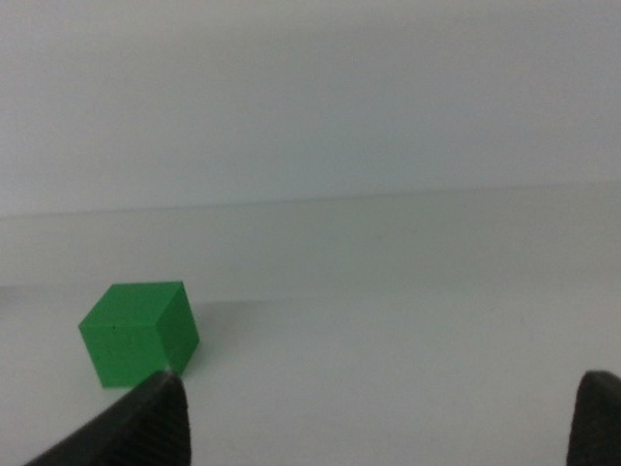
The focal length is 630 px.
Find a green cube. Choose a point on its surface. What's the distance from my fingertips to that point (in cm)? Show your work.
Where the fingertips would meet: pixel (381, 417), depth ~ 11.9 cm
Green cube: pixel (137, 327), depth ~ 38.1 cm
Ahead = object depth - fingertip depth = 38.1 - 11.9 = 26.2 cm
Right of the fingertips ~ -13.2 cm
Down from the fingertips ~ 1.5 cm
Distance = sqrt(ahead**2 + right**2 + down**2) = sqrt(26.2**2 + (-13.2)**2 + 1.5**2) = 29.4 cm
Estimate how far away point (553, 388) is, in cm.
37.1
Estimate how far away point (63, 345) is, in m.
0.449
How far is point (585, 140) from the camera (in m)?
0.596
